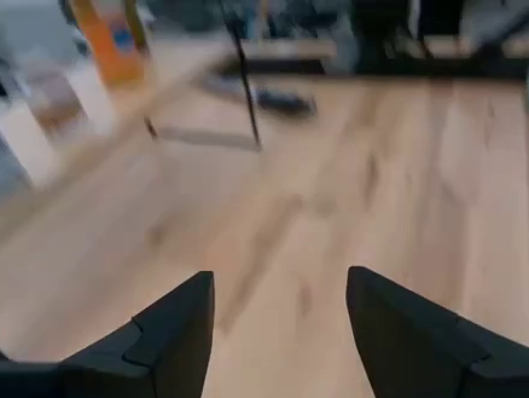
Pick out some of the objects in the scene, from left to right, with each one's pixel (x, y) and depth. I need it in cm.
- clear plastic container: [52, 101]; 32.5 cm
- orange bottle: [104, 26]; 37.2 cm
- black wire stand: [191, 136]; 61.2 cm
- black handheld tool: [289, 104]; 61.1 cm

